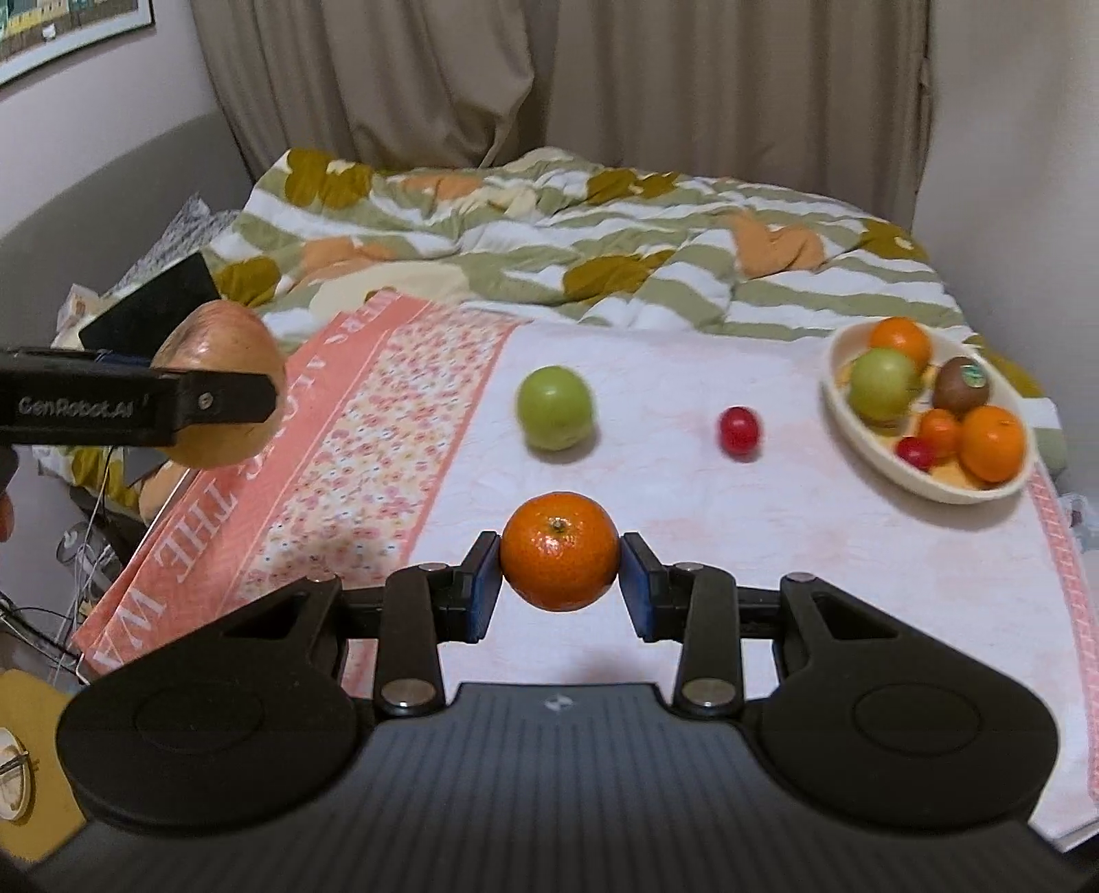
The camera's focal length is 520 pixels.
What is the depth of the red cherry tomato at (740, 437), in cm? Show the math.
True span ≈ 3.3 cm
Endpoints: (740, 407), (740, 457)
Span in the image = 457 - 407 = 50 px
Depth = focal length × true span / span in the image = 520 × 3.3 / 50 = 34.3 cm
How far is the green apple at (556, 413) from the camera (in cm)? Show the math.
True span ≈ 5.4 cm
Endpoints: (542, 368), (568, 448)
Span in the image = √((568 - 542)² + (448 - 368)²) = 84 px
Depth = focal length × true span / span in the image = 520 × 5.4 / 84 = 33.4 cm
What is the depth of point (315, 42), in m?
1.08
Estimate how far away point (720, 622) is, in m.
0.08
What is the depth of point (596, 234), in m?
0.97
